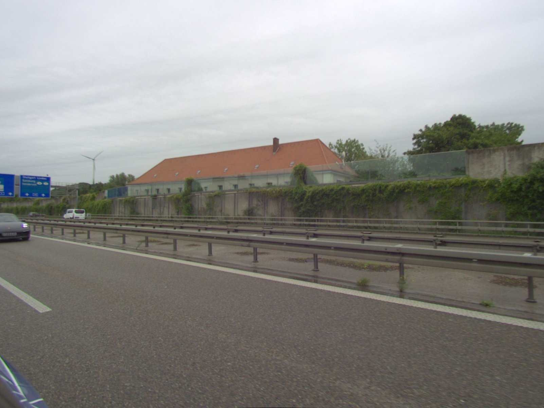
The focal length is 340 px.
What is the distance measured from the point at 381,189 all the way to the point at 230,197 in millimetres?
20158

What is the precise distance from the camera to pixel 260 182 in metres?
49.0

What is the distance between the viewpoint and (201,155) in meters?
64.0

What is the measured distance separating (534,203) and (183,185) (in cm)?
4923

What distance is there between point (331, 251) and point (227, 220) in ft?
112

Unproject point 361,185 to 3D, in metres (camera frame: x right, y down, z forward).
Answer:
(8.03, -1.59, 30.27)

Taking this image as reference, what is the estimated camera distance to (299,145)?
2009 inches

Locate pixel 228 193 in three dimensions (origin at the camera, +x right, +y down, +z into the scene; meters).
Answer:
(-5.45, -1.24, 42.72)

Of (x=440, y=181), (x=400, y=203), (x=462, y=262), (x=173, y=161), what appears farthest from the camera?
(x=173, y=161)

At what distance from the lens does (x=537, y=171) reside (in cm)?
2114

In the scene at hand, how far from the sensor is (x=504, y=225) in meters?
23.0

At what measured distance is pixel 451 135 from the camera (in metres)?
32.4

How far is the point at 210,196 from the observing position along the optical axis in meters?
44.3

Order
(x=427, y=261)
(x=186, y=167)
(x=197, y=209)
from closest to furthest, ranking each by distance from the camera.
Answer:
(x=427, y=261), (x=197, y=209), (x=186, y=167)

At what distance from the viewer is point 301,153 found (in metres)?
48.9

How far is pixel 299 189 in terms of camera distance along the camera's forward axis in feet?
111

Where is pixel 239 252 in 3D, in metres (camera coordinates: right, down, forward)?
(-1.09, 1.56, 11.27)

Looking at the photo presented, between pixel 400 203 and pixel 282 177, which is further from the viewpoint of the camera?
pixel 282 177

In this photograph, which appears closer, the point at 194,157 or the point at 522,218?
the point at 522,218

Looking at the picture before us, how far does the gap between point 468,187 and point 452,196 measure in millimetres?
1214

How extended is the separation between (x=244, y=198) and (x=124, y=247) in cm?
2726

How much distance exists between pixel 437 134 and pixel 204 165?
1536 inches
